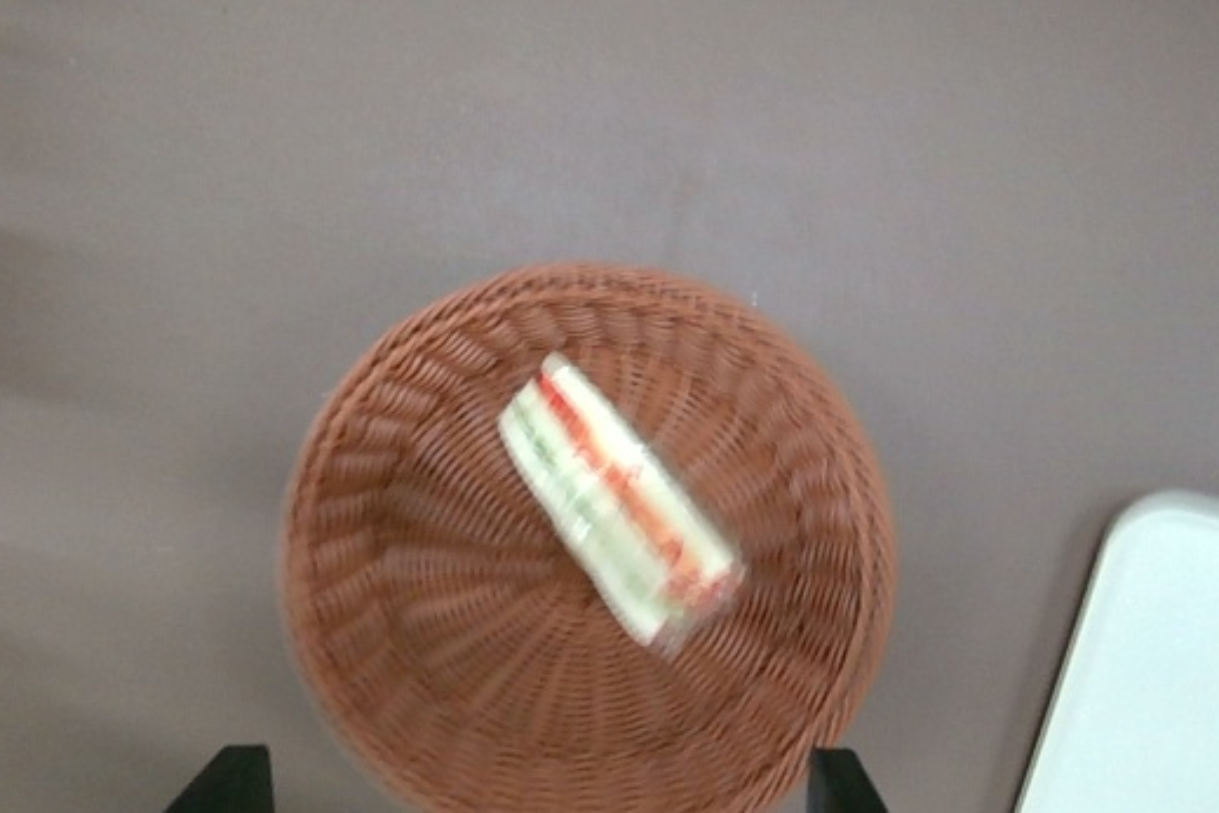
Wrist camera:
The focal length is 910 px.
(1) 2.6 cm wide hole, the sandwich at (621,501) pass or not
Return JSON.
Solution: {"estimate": false}
